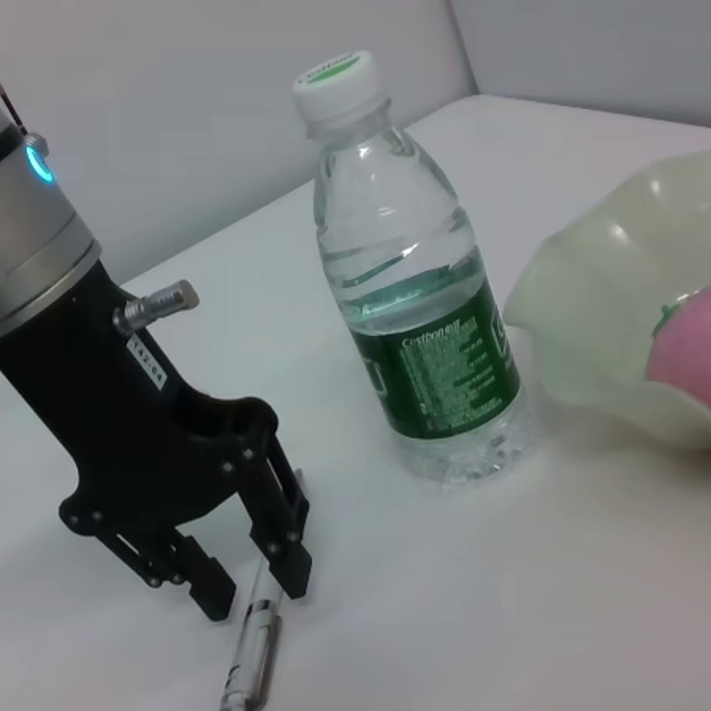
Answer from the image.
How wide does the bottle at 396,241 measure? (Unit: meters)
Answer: 0.058 meters
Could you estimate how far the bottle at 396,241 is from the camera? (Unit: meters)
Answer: 0.357 meters
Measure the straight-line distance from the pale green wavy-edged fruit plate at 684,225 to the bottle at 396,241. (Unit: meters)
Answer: 0.166 meters
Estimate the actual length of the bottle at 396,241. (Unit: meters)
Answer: 0.179 meters
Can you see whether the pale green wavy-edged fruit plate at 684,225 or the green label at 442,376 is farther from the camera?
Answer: The pale green wavy-edged fruit plate
